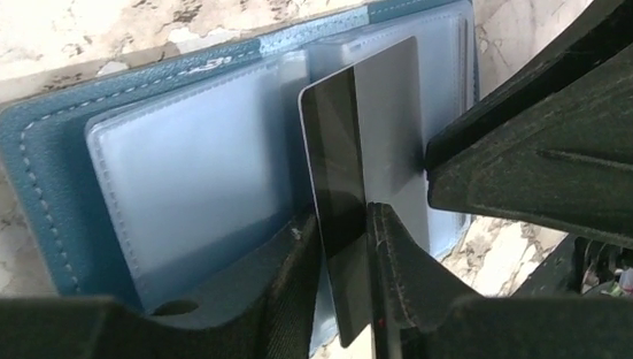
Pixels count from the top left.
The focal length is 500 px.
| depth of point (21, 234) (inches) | 4.1 |
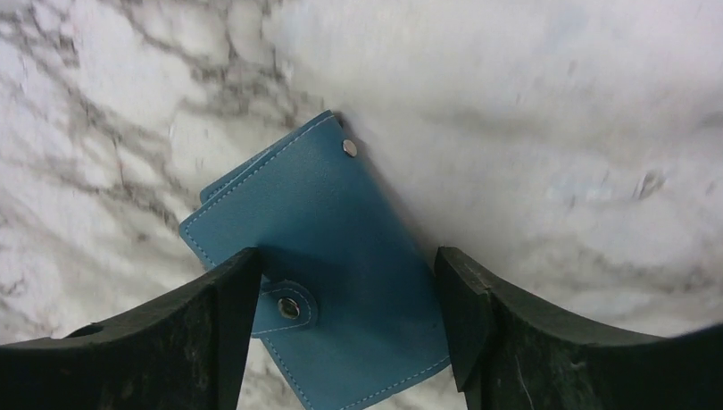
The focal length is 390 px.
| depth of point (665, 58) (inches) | 4.6 |
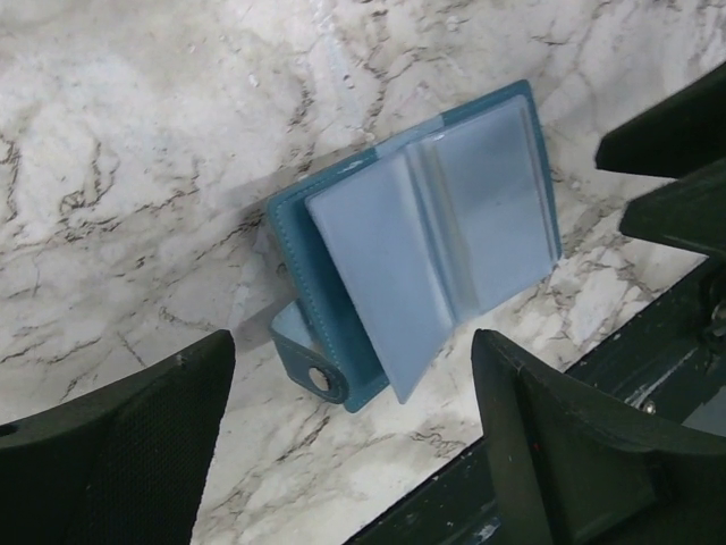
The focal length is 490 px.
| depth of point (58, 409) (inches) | 3.4 |
